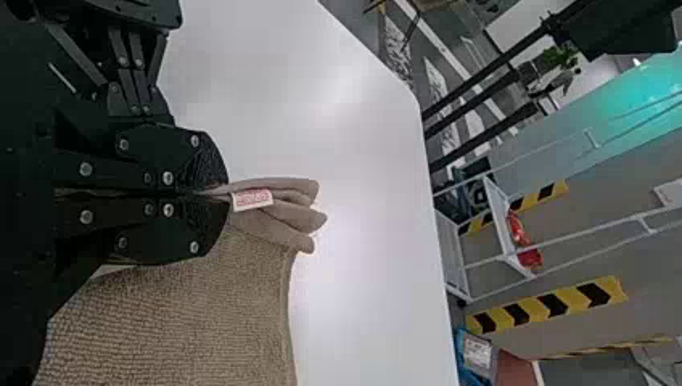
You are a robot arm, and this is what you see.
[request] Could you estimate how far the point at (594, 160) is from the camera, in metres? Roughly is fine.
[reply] 1.94 m.
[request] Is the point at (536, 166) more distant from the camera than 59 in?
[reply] Yes.
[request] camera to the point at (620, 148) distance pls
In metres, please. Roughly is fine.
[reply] 1.87 m.
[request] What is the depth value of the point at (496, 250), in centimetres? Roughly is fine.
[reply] 210 cm.
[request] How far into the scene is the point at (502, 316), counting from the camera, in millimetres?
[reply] 1924 mm.
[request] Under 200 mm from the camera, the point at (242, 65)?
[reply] No.
